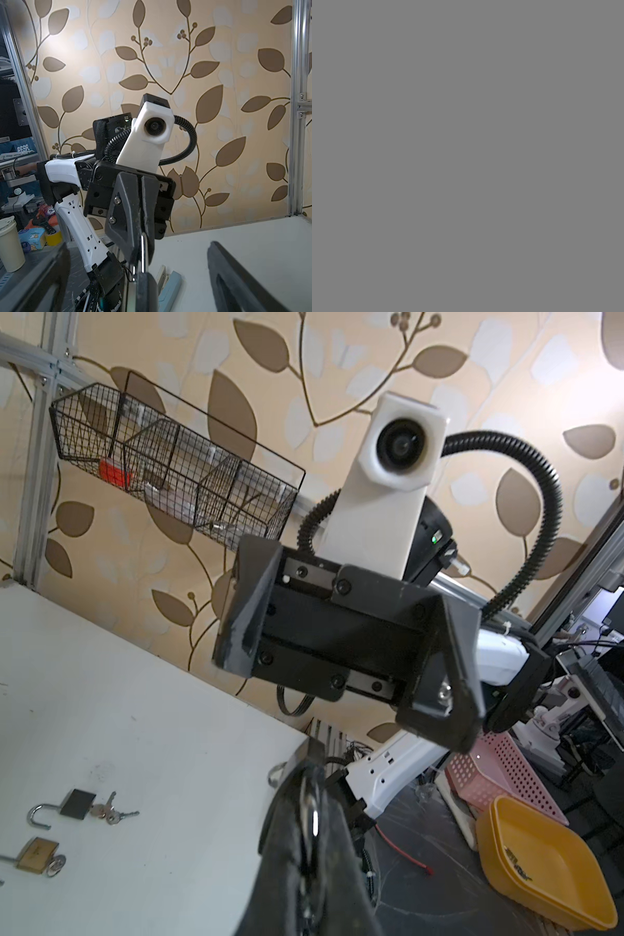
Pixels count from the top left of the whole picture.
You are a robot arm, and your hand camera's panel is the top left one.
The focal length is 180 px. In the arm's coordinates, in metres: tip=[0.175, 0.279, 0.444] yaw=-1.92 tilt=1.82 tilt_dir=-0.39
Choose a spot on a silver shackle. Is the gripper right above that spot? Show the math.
Silver shackle: pixel (143, 244)
Spot straight below the gripper: (141, 279)
Gap right in the image: about 0.001 m
Gap up in the image: about 0.029 m
Image right, in the arm's axes = (cos(yaw), sin(yaw)) = (cos(-1.92), sin(-1.92)) = (-0.342, -0.940)
Image up, in the arm's axes = (-sin(yaw), cos(yaw)) = (0.940, -0.342)
Move = gap right * image right + gap up * image up = 0.001 * (-0.342, -0.940) + 0.029 * (0.940, -0.342) = (0.027, -0.011) m
New position = tip + move = (0.175, 0.279) + (0.027, -0.011) = (0.202, 0.268) m
Length of the move = sqrt(0.027^2 + (-0.011)^2) = 0.029 m
Lined up (within 0.02 m)? 0.029 >= 0.02, so no
